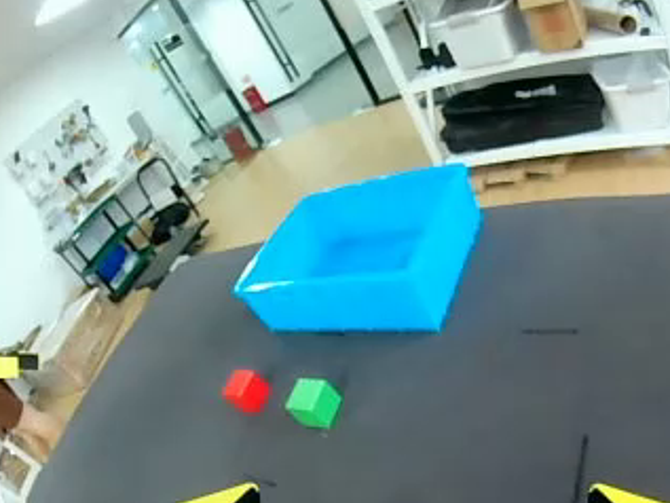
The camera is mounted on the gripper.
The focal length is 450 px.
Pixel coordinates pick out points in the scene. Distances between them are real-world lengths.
direct distance the spot at (309, 351)–the spot at (535, 159) = 171.9 cm.
the spot at (258, 100) depth beyond the spot at (235, 1) = 60.8 cm.
distance camera to the spot at (254, 322) = 55.5 cm.
the spot at (368, 214) depth value = 53.3 cm.
